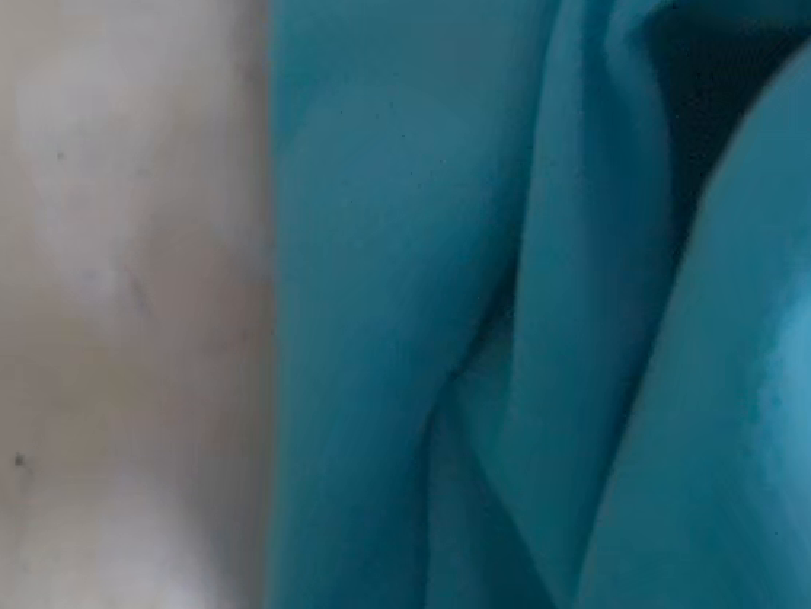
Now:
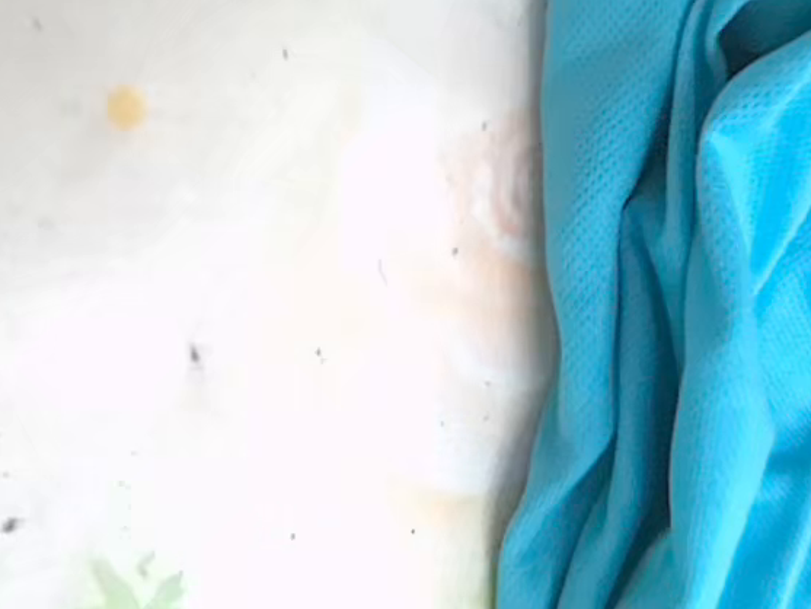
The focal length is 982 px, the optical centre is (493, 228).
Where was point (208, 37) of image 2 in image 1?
out of view
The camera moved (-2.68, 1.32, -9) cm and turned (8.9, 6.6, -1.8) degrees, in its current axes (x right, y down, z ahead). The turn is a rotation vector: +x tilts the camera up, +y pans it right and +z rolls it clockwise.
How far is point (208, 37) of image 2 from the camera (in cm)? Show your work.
In image 1: out of view, so can't triangulate
Depth ≈ 16.2 cm
